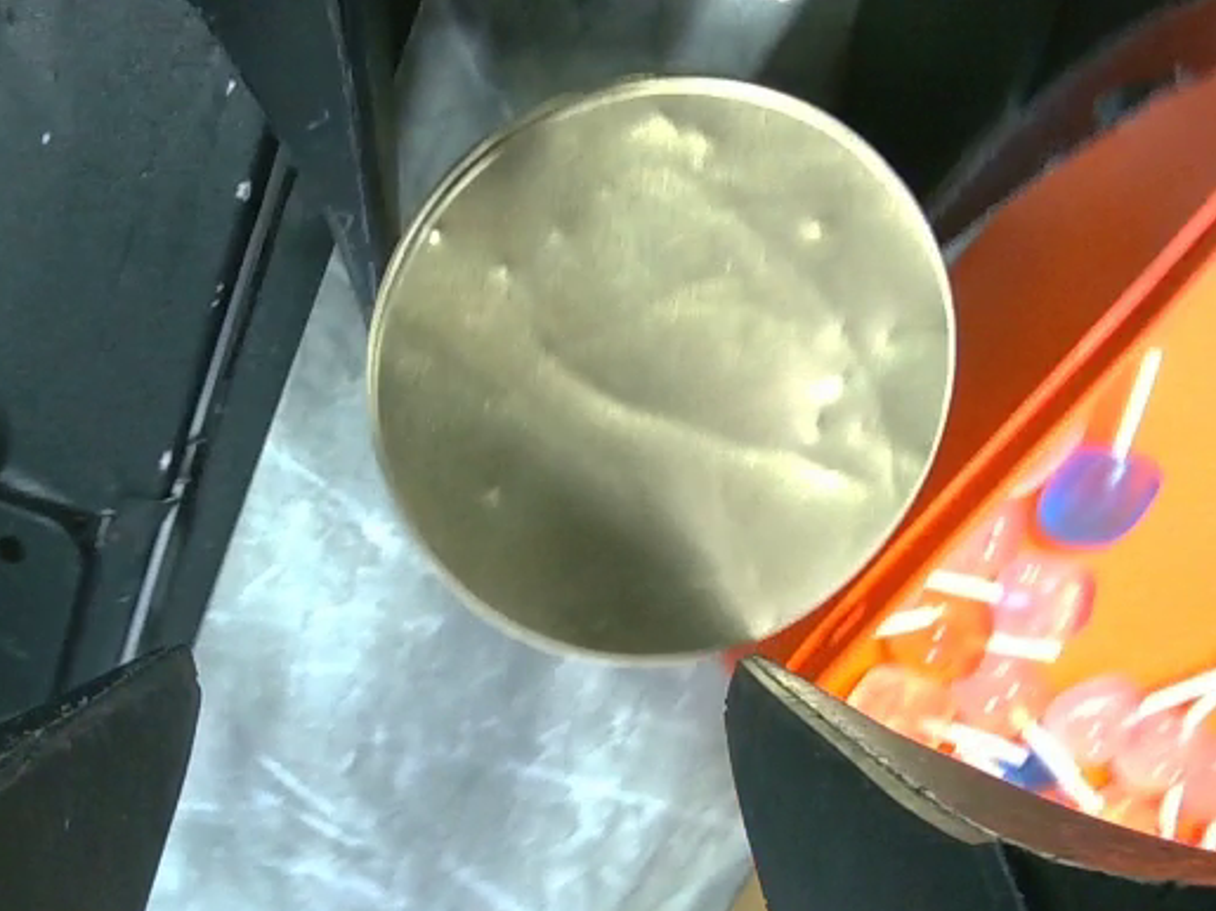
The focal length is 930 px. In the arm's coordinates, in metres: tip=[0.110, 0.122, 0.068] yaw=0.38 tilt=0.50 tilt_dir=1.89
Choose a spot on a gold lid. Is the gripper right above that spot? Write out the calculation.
Gold lid: at (662, 333)
Going straight down, the gripper lands at: (459, 540)
Gap right in the picture ~ 0.029 m
Gap up in the picture ~ 0.054 m
Picture right, in the arm's axes = (cos(yaw), sin(yaw)) = (cos(0.38), sin(0.38)) = (0.929, 0.371)
Picture up, in the arm's axes = (-sin(yaw), cos(yaw)) = (-0.371, 0.929)
Move = gap right * picture right + gap up * picture up = 0.029 * (0.929, 0.371) + 0.054 * (-0.371, 0.929) = (0.007, 0.061) m
New position = tip + move = (0.110, 0.122) + (0.007, 0.061) = (0.117, 0.183) m
Distance to move = sqrt(0.007**2 + 0.061**2) = 0.061 m
Lined up (within 0.02 m)? 0.061 >= 0.02, so no
